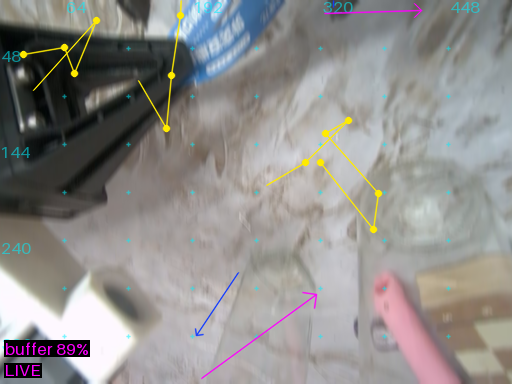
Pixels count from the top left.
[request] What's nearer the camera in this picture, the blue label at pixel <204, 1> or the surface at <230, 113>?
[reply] The blue label at pixel <204, 1>
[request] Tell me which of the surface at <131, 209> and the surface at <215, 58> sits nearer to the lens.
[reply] The surface at <215, 58>
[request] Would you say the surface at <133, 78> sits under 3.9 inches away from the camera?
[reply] No
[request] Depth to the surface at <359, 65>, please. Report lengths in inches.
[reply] 6.4 inches
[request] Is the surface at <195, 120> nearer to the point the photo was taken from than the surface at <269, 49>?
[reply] No
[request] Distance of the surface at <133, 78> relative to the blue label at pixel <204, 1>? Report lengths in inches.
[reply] 2.8 inches
